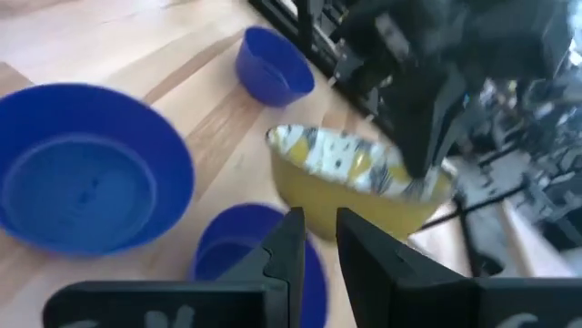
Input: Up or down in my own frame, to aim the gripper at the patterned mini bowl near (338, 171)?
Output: To aim directly at the patterned mini bowl near (338, 171), the end effector must shift, in its own frame, down.
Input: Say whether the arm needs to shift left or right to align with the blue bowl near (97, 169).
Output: To line up with the blue bowl near (97, 169), the gripper must shift left.
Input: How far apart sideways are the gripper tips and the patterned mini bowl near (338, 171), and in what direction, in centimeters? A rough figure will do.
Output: With respect to the gripper tips, the lateral displacement of the patterned mini bowl near (338, 171) is 3 centimeters right.
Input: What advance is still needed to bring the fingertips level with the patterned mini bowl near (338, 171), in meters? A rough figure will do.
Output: Along the tool axis, the patterned mini bowl near (338, 171) sits beyond the tool tip by 0.13 meters.
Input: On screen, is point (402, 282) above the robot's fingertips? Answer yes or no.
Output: No.
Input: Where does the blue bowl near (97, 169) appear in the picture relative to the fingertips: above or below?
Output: In the picture, the blue bowl near (97, 169) is above the fingertips.
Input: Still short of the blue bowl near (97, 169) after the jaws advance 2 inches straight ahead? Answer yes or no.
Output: yes
